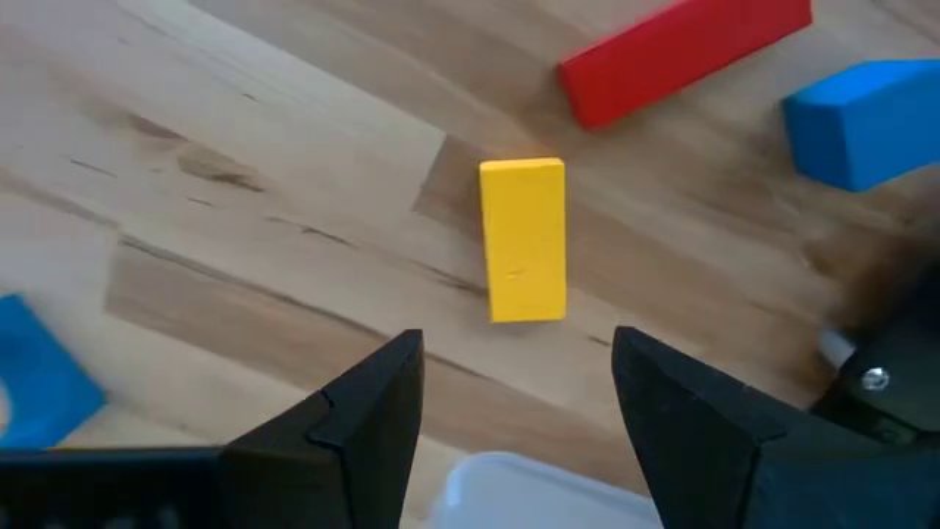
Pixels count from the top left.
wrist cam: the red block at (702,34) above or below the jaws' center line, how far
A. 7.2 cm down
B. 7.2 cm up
B
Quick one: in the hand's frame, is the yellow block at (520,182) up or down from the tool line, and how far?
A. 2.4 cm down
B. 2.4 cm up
B
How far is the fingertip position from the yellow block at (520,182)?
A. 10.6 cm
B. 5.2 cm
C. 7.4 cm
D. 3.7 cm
C
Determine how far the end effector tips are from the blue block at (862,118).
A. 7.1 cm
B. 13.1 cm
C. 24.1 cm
B
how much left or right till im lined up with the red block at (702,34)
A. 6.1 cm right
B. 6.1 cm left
A
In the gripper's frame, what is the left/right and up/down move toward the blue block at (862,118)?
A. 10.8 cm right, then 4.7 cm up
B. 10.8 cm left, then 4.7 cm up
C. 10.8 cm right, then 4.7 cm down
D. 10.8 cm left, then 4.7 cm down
A
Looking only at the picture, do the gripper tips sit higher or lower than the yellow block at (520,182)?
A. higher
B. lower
B
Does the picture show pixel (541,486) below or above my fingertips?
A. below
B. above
A
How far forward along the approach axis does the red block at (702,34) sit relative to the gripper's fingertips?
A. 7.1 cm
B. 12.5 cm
A
